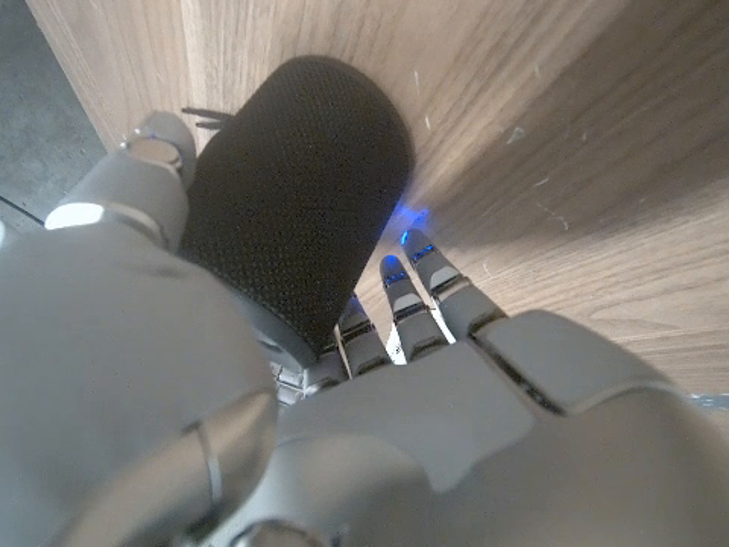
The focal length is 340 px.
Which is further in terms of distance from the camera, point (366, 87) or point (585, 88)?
point (366, 87)

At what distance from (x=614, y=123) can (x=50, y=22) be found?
0.302 metres

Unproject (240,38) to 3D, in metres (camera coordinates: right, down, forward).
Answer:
(-0.055, -0.097, 0.155)

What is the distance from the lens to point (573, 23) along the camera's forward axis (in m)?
0.098

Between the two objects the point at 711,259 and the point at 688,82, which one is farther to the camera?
the point at 711,259

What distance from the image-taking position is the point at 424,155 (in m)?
0.160

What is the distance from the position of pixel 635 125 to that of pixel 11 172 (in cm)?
112.9

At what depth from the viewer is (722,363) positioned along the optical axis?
0.178 meters

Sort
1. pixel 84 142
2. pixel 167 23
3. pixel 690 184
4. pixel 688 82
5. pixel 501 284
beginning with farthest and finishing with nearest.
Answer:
pixel 84 142
pixel 501 284
pixel 167 23
pixel 690 184
pixel 688 82

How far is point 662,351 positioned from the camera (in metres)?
0.191

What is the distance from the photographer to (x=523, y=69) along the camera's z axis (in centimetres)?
11.3

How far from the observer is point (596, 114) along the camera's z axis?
11.3 centimetres

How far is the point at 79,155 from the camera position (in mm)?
849

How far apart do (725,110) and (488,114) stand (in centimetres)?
6.6

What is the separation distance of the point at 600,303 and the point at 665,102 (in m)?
0.109

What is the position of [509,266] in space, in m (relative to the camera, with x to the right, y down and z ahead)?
(0.084, -0.003, 0.195)

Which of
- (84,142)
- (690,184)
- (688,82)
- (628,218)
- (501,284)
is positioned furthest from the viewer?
(84,142)

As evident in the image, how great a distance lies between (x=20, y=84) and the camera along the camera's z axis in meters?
0.770

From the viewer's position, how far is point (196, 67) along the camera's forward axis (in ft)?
0.602

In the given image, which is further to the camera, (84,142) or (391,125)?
(84,142)

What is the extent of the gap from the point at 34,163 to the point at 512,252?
1074 millimetres

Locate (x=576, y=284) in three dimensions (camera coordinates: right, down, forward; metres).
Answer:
(0.114, 0.006, 0.182)

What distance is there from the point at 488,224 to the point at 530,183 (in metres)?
0.034
